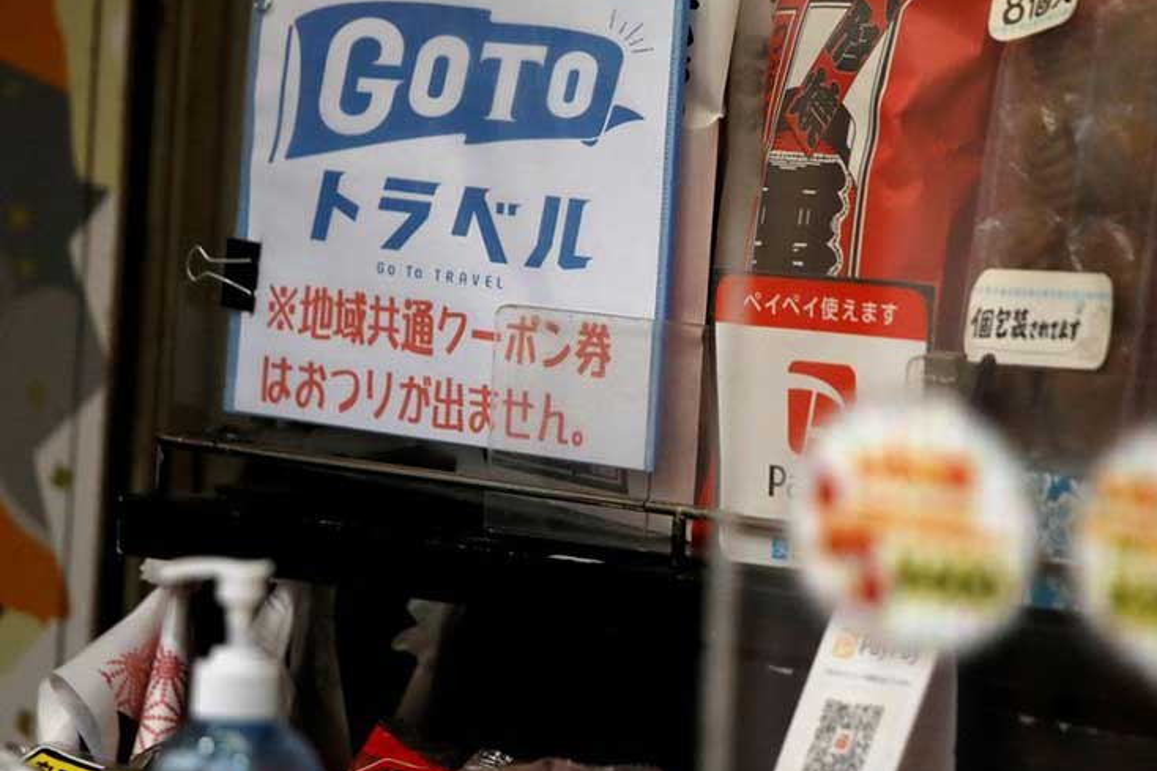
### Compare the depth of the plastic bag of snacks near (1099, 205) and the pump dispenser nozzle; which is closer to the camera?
The pump dispenser nozzle

